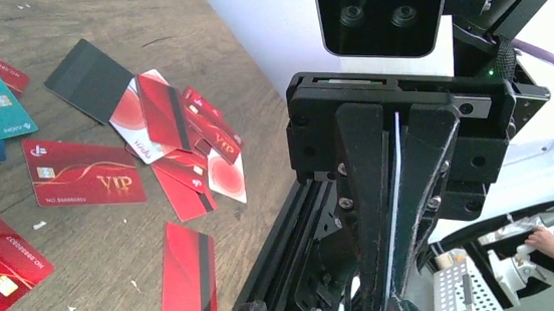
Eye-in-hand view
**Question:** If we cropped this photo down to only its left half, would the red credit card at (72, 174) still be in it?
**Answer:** Yes.

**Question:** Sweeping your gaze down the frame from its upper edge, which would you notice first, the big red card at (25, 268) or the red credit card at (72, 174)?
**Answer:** The red credit card.

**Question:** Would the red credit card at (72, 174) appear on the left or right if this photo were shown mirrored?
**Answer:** Right.

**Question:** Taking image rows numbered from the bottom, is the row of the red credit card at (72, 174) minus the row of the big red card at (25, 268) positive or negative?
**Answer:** Positive.

